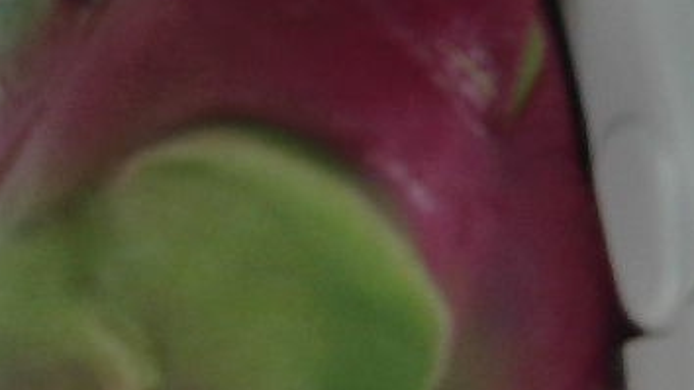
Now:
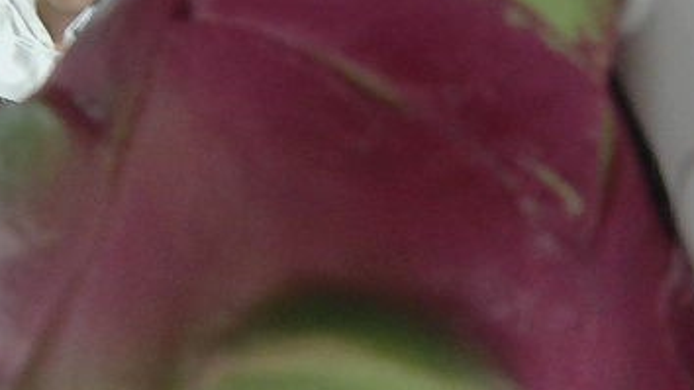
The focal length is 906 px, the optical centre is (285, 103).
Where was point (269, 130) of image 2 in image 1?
moved
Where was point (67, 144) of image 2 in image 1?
moved
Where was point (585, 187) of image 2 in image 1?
moved
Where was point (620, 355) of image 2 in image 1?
moved
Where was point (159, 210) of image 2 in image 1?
moved
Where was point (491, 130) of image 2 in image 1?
moved
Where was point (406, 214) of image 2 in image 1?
moved
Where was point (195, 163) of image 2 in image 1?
moved
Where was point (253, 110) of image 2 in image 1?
moved
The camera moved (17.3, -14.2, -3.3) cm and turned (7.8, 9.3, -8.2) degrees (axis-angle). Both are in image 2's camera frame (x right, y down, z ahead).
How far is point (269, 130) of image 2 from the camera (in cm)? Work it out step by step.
Same point in image 1: it moved, so can't triangulate
Depth ~ 7.5 cm
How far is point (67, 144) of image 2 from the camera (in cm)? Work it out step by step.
Same point in image 1: it moved, so can't triangulate
Depth ~ 8.4 cm
